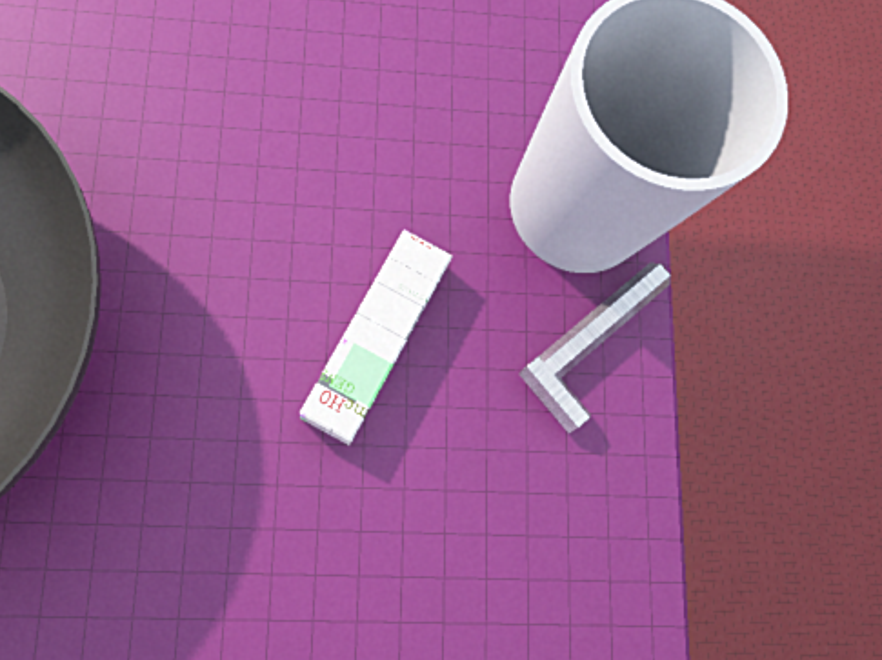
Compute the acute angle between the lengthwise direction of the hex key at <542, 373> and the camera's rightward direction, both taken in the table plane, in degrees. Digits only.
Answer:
40
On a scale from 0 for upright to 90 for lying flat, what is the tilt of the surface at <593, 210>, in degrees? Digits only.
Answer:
3
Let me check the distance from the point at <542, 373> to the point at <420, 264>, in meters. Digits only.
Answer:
0.050
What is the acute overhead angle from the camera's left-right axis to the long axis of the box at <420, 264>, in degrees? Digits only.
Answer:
63
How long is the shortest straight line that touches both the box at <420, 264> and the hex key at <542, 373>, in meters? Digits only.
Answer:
0.036
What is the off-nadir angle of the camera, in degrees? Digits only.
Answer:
15
